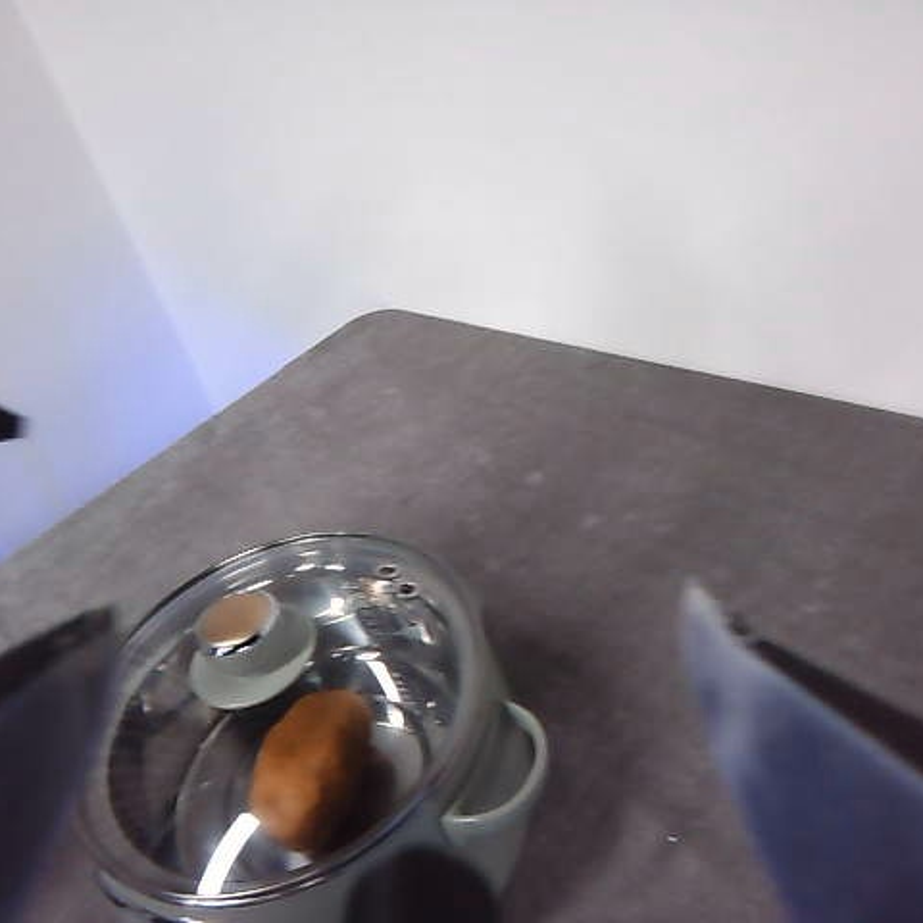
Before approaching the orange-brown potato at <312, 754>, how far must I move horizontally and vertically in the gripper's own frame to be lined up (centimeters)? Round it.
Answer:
5 centimeters to the left, 25 centimeters down
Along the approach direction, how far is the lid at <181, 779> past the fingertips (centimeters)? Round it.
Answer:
~31 centimeters
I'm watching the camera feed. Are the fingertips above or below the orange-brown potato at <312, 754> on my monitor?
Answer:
above
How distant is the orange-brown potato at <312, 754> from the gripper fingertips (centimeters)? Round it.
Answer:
~37 centimeters
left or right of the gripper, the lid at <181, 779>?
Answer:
left
